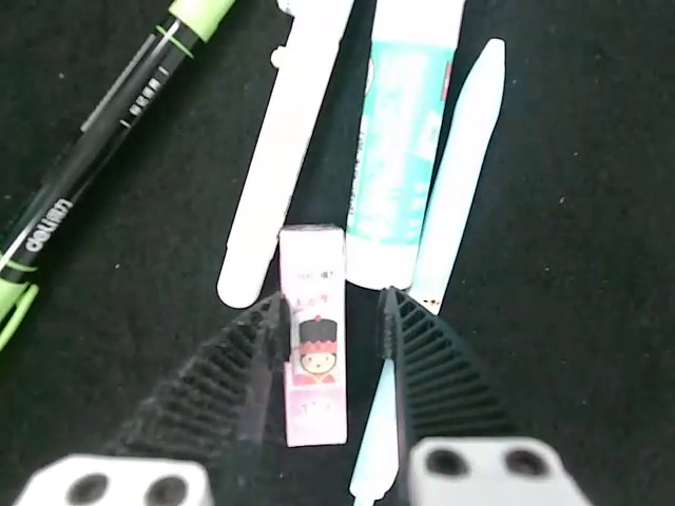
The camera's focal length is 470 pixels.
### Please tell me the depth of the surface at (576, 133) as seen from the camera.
132 millimetres

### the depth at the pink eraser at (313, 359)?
128 millimetres

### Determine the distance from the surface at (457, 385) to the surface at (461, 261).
46 millimetres

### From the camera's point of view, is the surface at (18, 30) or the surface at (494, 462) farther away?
The surface at (18, 30)

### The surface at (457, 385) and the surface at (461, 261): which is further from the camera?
The surface at (461, 261)

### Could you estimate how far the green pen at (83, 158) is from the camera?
117 millimetres

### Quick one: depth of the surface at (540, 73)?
128 millimetres

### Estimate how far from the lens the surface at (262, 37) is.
119 millimetres

